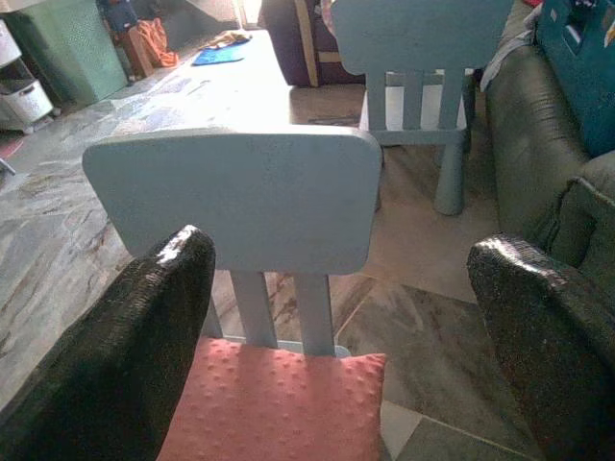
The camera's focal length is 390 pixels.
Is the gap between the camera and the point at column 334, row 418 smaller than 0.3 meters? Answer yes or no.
no

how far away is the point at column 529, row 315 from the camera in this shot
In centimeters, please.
7.6

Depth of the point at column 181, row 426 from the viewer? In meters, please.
0.443

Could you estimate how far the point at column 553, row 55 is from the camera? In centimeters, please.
77.6

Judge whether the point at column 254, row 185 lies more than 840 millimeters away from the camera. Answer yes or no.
no

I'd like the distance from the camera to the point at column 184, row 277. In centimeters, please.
8.0

